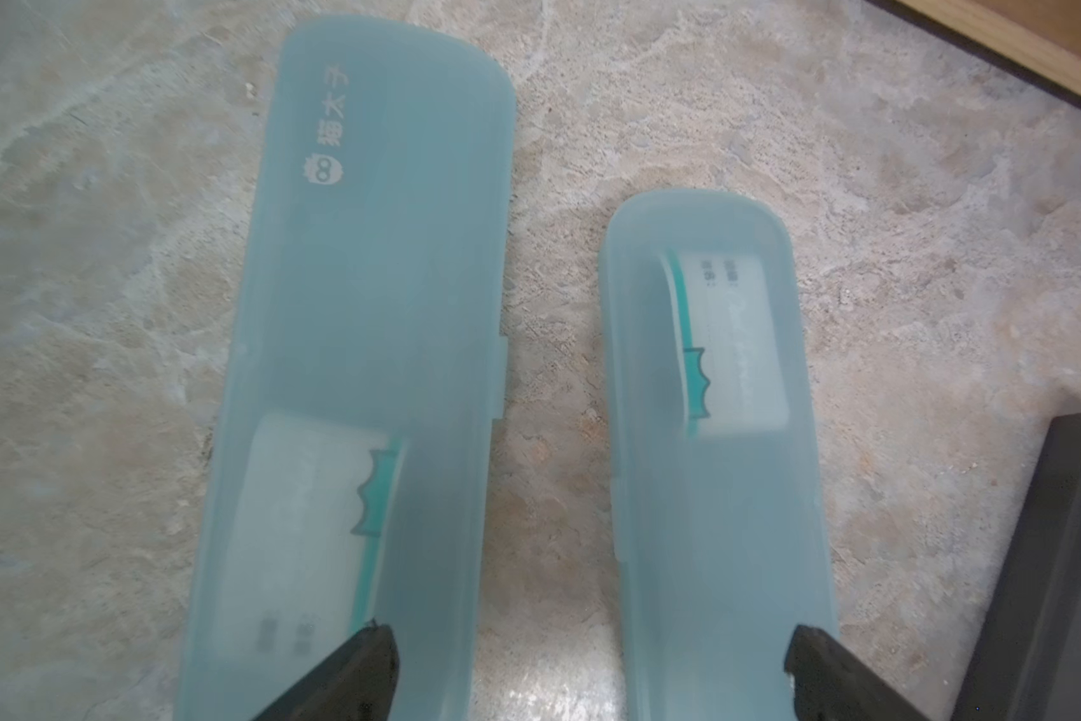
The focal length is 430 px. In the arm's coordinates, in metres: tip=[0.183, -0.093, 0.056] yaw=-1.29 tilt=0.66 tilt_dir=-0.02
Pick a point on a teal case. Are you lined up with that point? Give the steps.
Teal case: pixel (341, 534)
Going straight down, the gripper lands at: (562, 582)
Error right in the image ≈ -0.063 m
Error up in the image ≈ 0.018 m
Image right, in the arm's axes = (cos(yaw), sin(yaw)) = (cos(-1.29), sin(-1.29)) = (0.277, -0.961)
Image up, in the arm's axes = (-sin(yaw), cos(yaw)) = (0.961, 0.277)
Move = error right × image right + error up × image up = -0.063 × (0.277, -0.961) + 0.018 × (0.961, 0.277) = (0.000, 0.066) m
New position = tip + move = (0.183, -0.093) + (0.000, 0.066) = (0.183, -0.027) m
Distance to move = √(0.000² + 0.066²) = 0.066 m
Lined up (within 0.02 m)? 0.066 ≥ 0.02, so no
